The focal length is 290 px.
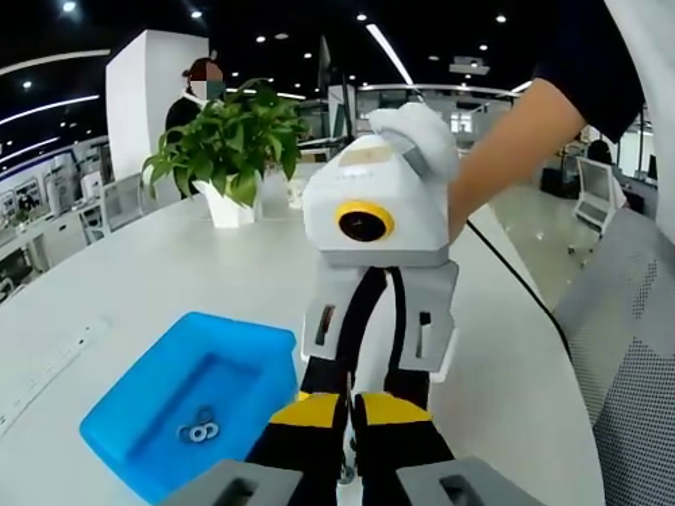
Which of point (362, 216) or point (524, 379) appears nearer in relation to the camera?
point (362, 216)

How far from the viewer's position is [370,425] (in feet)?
0.254

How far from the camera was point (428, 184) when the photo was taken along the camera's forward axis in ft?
0.443

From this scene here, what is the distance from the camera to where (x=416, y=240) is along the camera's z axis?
0.450 feet

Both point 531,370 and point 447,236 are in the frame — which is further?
point 531,370

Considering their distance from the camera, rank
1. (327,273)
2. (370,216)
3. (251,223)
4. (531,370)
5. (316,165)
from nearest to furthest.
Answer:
(370,216) → (327,273) → (531,370) → (251,223) → (316,165)

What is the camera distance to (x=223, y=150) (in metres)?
0.526

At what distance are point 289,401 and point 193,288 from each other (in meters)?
0.272

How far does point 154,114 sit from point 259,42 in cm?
209.6

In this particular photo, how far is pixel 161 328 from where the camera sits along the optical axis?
30.8 centimetres

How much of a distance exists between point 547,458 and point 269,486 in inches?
8.17

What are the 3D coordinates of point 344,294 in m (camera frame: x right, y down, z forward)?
(0.004, 0.025, 0.170)

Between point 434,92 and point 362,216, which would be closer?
point 362,216

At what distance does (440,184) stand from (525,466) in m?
0.202

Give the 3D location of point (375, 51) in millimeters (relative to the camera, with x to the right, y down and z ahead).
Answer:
(648, -3603, 4140)

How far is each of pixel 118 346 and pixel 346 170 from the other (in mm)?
357

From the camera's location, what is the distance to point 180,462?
147mm

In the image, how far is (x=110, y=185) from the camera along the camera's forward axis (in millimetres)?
1715

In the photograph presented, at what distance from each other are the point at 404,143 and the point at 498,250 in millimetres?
394

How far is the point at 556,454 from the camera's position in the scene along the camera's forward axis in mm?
122

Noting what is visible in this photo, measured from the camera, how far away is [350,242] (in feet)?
0.485

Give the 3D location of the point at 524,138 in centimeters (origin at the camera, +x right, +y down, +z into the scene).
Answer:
(16.0, -10.2, 19.3)

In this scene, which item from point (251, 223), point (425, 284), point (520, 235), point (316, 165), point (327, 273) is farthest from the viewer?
point (520, 235)
